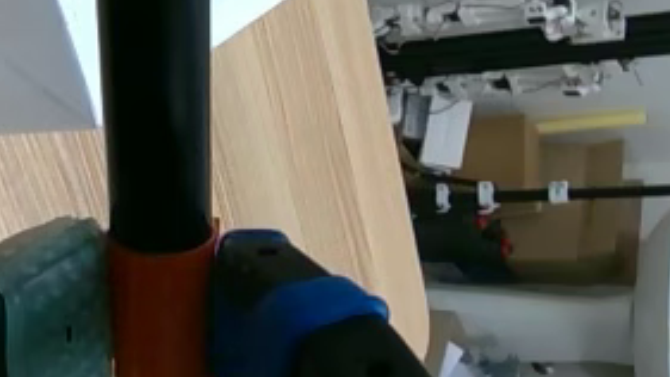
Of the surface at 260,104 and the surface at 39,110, the surface at 39,110 is higher.
